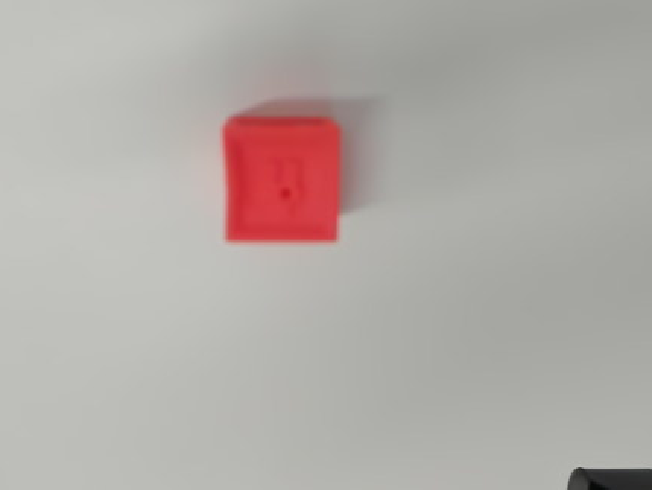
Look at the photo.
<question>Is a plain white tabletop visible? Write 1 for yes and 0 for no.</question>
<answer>1</answer>
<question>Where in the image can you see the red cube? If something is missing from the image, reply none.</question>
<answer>(284, 180)</answer>
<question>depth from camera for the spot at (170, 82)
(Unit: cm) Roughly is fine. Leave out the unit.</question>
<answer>39</answer>
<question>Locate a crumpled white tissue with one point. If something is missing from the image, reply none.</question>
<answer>none</answer>
